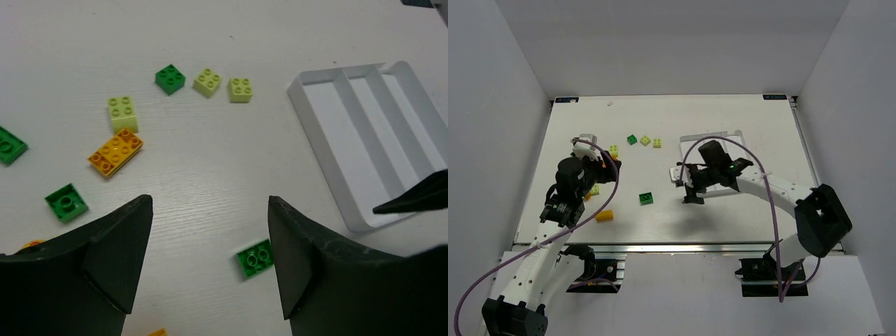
> Does the point at [264, 111] sit beyond the 20 centimeters mark from the camera? True or false?
True
> Looking at this photo, is the point at [178, 321] farther from the camera than the point at [86, 122]? True or false?
False
> Compute the depth of the pale brick at [123, 113] in camera coordinates. Use a full sentence.
From where the picture was taken, the pale brick at [123, 113] is about 36.0 centimeters away.
> Compare the depth of the point at [115, 140] and the point at [106, 47]; which is closer to the camera? Use a full sentence.
In the comparison between the point at [115, 140] and the point at [106, 47], the closer to the camera is the point at [115, 140].
